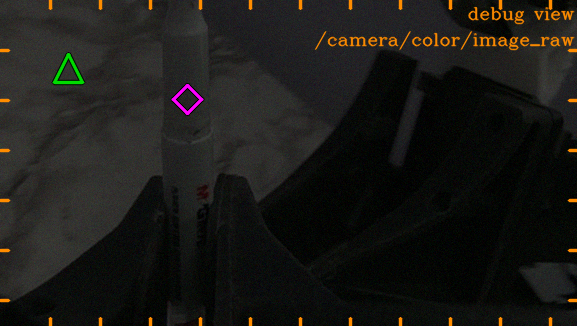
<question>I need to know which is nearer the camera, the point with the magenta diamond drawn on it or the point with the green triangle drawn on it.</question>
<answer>The point with the magenta diamond drawn on it</answer>
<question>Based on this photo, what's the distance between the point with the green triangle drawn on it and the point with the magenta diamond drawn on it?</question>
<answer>0.508 metres</answer>
